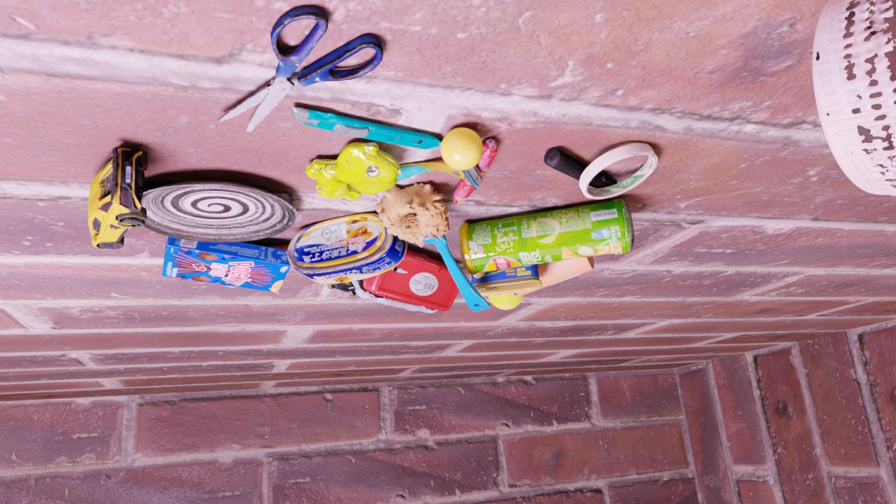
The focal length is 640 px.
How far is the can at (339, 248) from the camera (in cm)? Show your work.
Opposite edges: (292, 266), (404, 241)
True size across the view ≈ 14.7 cm
Size in the image = √((404 - 292)² + (266 - 241)²) = 115 px
Distance from the camera = focal length · true size / size in the image = 640 · 14.7 / 115 = 81.8 cm
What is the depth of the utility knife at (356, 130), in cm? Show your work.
Opposite edges: (292, 114), (439, 145)
True size across the view ≈ 13.9 cm
Size in the image = √((439 - 292)² + (145 - 114)²) = 150 px
Distance from the camera = focal length · true size / size in the image = 640 · 13.9 / 150 = 59.3 cm
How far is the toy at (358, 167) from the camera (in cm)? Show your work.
Opposite edges: (316, 190), (392, 156)
True size across the view ≈ 8.4 cm
Size in the image = √((392 - 316)² + (190 - 156)²) = 83 px
Distance from the camera = focal length · true size / size in the image = 640 · 8.4 / 83 = 64.8 cm
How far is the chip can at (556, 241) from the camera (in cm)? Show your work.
Opposite edges: (459, 249), (632, 223)
True size across the view ≈ 22.9 cm
Size in the image = √((632 - 459)² + (249 - 223)²) = 175 px
Distance from the camera = focal length · true size / size in the image = 640 · 22.9 / 175 = 83.7 cm
